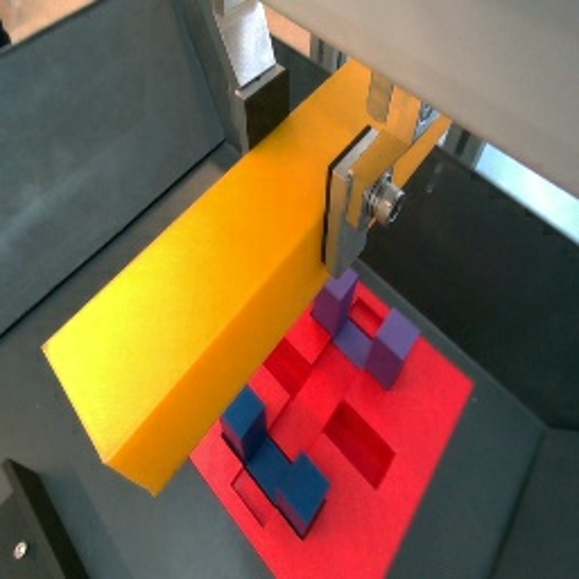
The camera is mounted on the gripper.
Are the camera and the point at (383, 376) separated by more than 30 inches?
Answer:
no
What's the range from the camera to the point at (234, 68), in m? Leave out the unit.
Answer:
0.136
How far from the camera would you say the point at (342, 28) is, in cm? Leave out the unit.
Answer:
7.4
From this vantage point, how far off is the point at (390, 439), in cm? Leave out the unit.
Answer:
33.6
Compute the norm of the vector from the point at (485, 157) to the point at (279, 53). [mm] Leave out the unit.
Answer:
300
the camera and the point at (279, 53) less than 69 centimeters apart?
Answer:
yes
